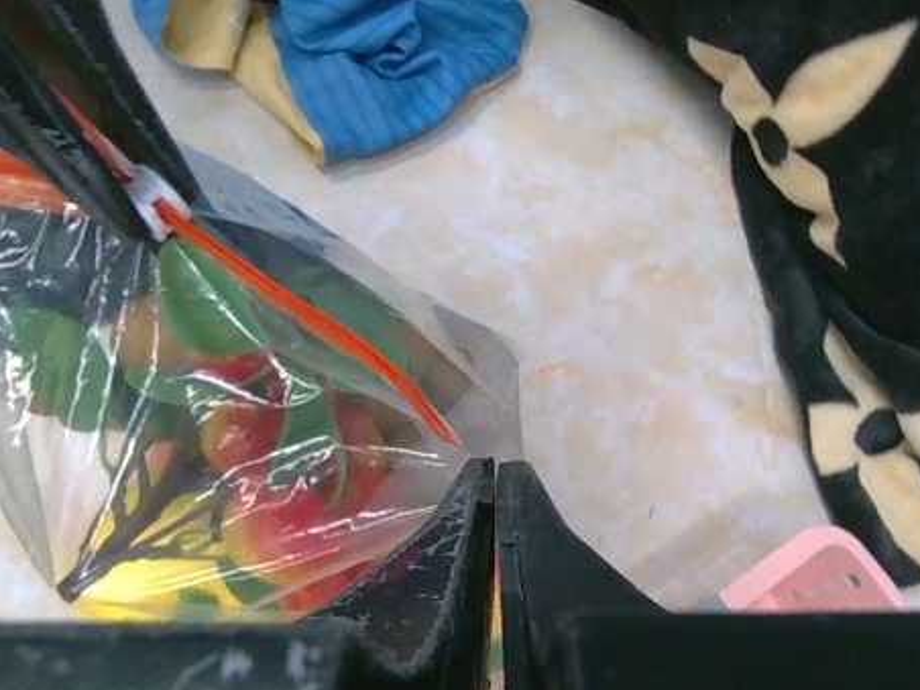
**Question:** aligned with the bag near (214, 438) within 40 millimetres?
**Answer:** No.

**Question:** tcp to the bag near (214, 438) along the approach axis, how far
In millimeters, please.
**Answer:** 26 millimetres.

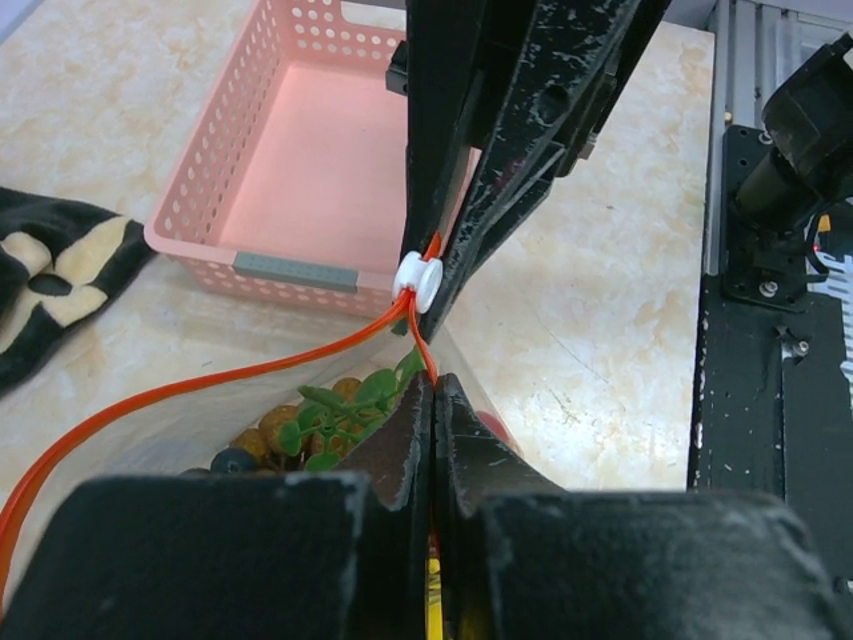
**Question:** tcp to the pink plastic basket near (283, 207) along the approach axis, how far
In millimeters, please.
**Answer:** 279 millimetres.

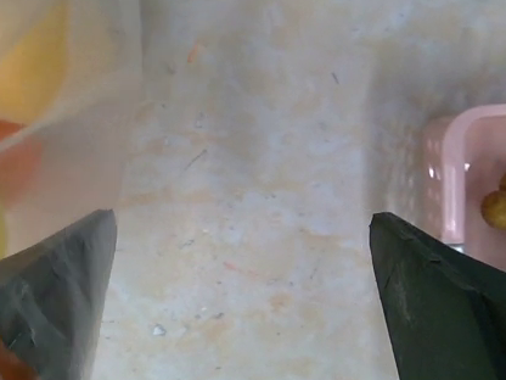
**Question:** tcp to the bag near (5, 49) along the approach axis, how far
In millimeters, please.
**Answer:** 158 millimetres.

